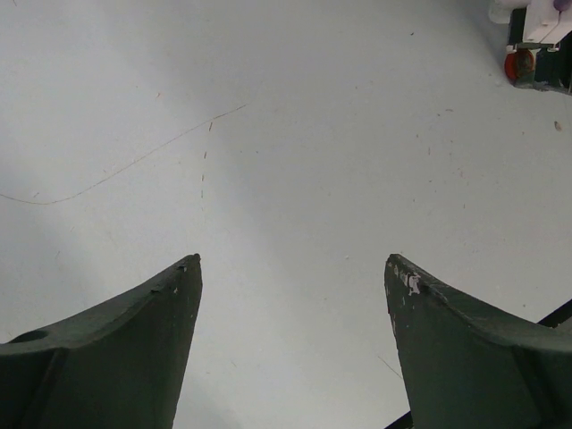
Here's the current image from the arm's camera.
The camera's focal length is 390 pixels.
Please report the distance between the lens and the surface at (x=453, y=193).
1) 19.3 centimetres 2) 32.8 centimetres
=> 2
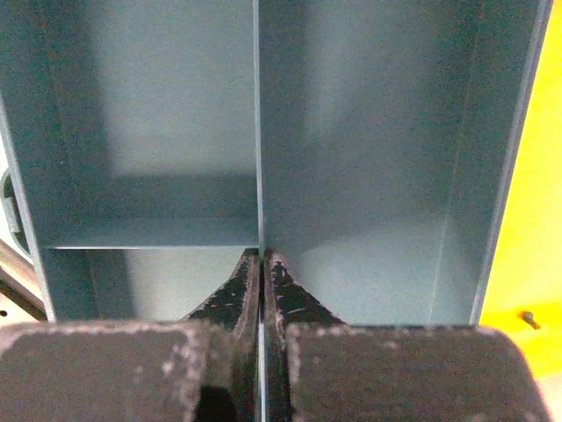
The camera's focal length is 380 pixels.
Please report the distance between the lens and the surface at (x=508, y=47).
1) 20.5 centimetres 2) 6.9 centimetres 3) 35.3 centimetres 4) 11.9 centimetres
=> 4
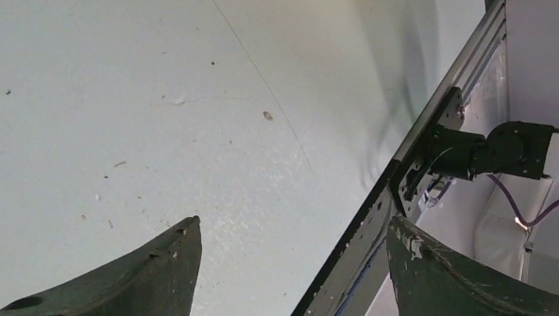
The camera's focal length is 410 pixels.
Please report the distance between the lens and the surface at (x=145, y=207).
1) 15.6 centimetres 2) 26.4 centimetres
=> 2
